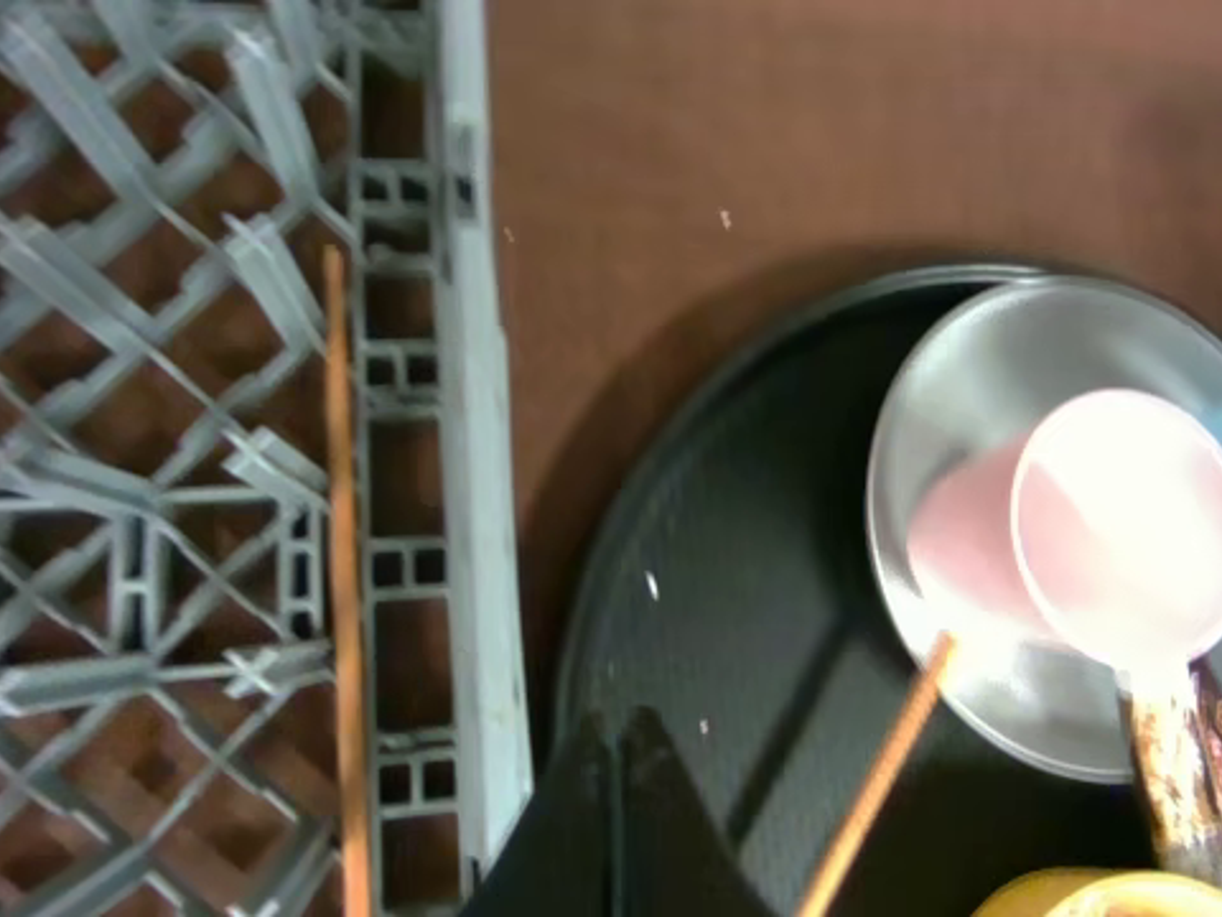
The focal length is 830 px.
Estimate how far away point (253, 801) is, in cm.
26.4
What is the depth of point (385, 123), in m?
0.305
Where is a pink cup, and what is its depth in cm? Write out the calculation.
Position in the image: (1083, 533)
Opposite edges: (1062, 647), (1113, 389)
Size in pixels = sqrt((1113 - 1062)^2 + (647 - 389)^2) = 263 px
Real size ≈ 7.5 cm
Distance from the camera = focal length * real size / size in pixels = 830 * 7.5 / 263 = 23.7 cm
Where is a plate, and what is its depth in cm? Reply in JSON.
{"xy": [1055, 340], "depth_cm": 33.5}
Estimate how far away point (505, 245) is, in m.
0.313
